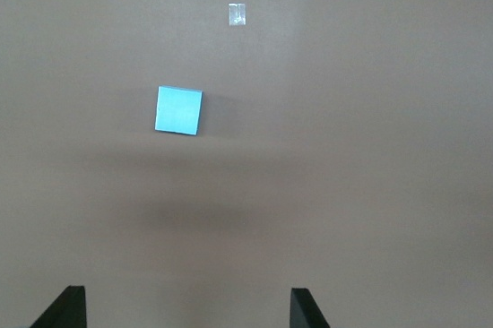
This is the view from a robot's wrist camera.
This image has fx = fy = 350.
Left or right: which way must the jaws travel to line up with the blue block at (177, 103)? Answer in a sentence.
With respect to the fingers, the blue block at (177, 103) is located on the left.
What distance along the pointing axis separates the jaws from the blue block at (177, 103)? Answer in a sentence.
The axial distance from the jaws to the blue block at (177, 103) is 338 mm.
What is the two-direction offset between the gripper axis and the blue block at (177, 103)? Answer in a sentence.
In the gripper's own frame, pointing the fingers straight at the blue block at (177, 103) calls for a shift of 38 mm to the left and 118 mm up.
